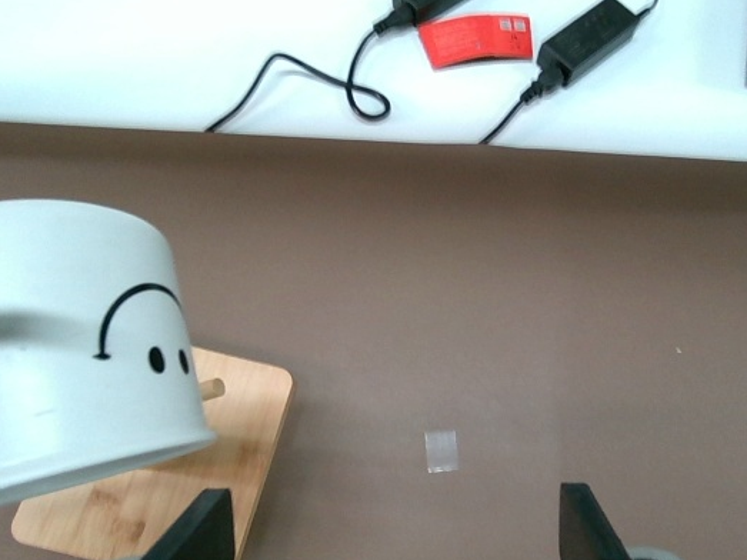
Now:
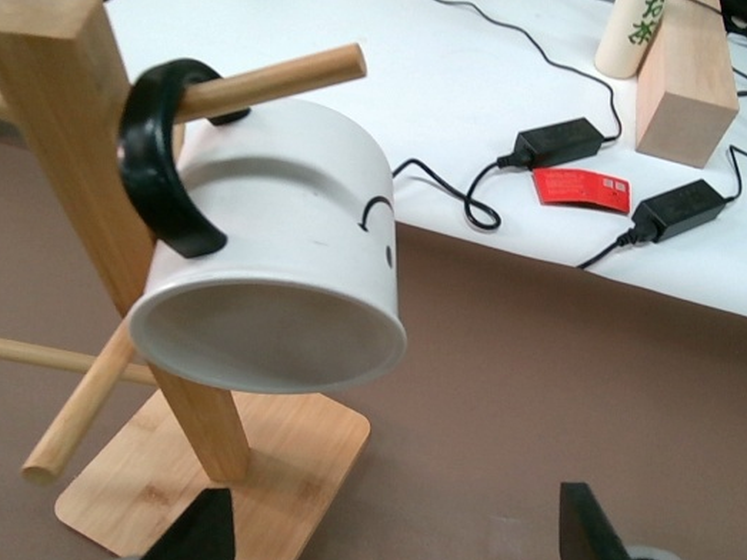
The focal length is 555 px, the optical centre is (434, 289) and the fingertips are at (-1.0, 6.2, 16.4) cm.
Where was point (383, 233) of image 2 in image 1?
[140, 337]
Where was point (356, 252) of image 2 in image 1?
[98, 395]
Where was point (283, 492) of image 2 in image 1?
[222, 462]
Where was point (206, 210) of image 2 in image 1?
out of view
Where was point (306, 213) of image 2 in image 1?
[16, 381]
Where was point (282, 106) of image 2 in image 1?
out of view
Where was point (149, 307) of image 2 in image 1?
out of view
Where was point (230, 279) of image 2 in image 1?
out of view
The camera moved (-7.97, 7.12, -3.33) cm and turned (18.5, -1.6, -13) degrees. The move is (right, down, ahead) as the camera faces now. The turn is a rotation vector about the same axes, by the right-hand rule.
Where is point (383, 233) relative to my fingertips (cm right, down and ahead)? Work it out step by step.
Same point in image 1: (140, 337)
Lens distortion: small
Corrected for the turn = (140, 337) rotated by (-18.5, 1.6, 13) degrees = (117, 453)
Shift in x = 117 − 383 = -266 px
Pixels from centre = 117 − 434 = -317 px
Depth = (focal length × move right − pixels from centre × move ahead) ÷ shift = (555 × (-7.97) − (-317) × (-3.33)) ÷ (-266) = (-4423.35 − 1055.61) ÷ (-266) = -5478.96 ÷ (-266) = 20.6 cm
Right of the camera = (x − centre x) × depth ÷ focal length = (383 − 434) × 20.6 ÷ 555 = -1.9 cm
Down from the camera = (y − centre y) × depth ÷ focal length = (233 − 289) × 20.6 ÷ 555 = -2.1 cm
From the fingertips = (right, down, depth) − fingertips = (-1.9, -2.1, 20.6) − (-1.0, 6.2, 16.4) = (-0.9, -8.3, 4.2) cm
Would the fingertips close on that exact spot? no
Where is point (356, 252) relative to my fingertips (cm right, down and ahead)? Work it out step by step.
Same point in image 1: (98, 395)
Lens distortion: small
Corrected for the turn = (98, 395) rotated by (-18.5, 1.6, 13) degrees = (50, 506)
Shift in x = 50 − 356 = -306 px
Pixels from centre = 50 − 434 = -384 px
Depth = (focal length × move right − pixels from centre × move ahead) ÷ shift = (555 × (-7.97) − (-384) × (-3.33)) ÷ (-306) = (-4423.35 − 1278.72) ÷ (-306) = -5702.07 ÷ (-306) = 18.6 cm
Right of the camera = (x − centre x) × depth ÷ focal length = (356 − 434) × 18.6 ÷ 555 = -2.6 cm
Down from the camera = (y − centre y) × depth ÷ focal length = (252 − 289) × 18.6 ÷ 555 = -1.2 cm
From the fingertips = (right, down, depth) − fingertips = (-2.6, -1.2, 18.6) − (-1.0, 6.2, 16.4) = (-1.6, -7.4, 2.2) cm
Would the fingertips close on that exact spot? no
